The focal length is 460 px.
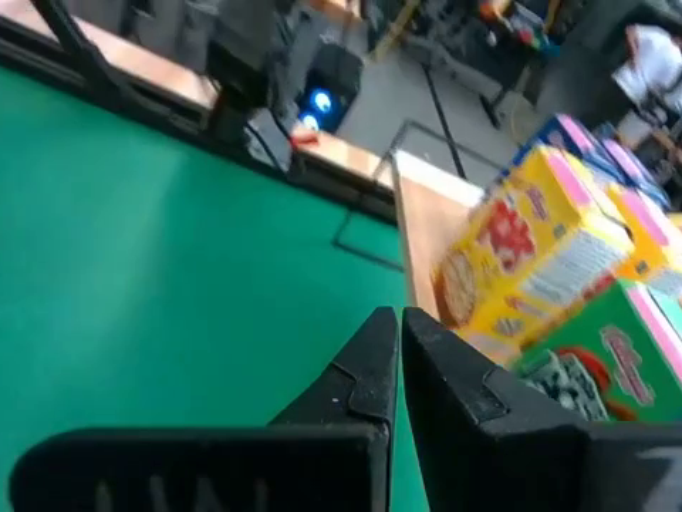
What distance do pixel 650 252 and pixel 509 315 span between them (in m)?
0.090

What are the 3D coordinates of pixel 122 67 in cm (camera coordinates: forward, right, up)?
(60.5, -27.9, 24.1)

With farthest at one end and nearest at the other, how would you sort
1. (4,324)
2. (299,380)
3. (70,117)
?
1. (70,117)
2. (299,380)
3. (4,324)

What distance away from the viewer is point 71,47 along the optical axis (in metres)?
0.507

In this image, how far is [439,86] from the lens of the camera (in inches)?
174.09

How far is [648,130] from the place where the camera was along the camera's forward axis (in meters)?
3.538

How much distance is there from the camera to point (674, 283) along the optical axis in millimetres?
261

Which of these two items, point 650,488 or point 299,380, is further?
point 299,380

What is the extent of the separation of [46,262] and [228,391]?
0.179 meters

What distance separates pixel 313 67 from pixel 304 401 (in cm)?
207.2

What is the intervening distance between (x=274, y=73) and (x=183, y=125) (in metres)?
0.132

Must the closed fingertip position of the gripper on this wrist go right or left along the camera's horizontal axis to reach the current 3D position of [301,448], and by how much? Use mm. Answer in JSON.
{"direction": "left", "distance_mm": 19}

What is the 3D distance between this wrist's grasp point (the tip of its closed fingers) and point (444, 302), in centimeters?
21.5

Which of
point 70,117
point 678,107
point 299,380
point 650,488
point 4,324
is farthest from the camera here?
point 678,107

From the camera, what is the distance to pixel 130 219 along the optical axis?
0.453 meters

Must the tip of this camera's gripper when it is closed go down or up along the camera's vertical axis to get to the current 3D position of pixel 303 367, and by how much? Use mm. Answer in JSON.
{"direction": "down", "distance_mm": 83}

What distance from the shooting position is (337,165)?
66.5 cm

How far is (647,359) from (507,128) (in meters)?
4.645

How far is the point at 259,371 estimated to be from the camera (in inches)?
15.76

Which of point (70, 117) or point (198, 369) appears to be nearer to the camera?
point (198, 369)

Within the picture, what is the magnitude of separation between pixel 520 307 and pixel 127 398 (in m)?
0.276

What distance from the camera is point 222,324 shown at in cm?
41.7

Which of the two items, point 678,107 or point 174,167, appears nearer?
point 174,167

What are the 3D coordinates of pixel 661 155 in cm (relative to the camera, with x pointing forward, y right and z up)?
(329.4, 238.2, 74.4)

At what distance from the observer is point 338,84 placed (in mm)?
1982

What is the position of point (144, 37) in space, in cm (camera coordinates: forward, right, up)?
(207.4, -86.5, 96.2)

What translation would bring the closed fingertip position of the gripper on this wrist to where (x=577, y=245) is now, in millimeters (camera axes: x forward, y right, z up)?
(120, 104, 24)
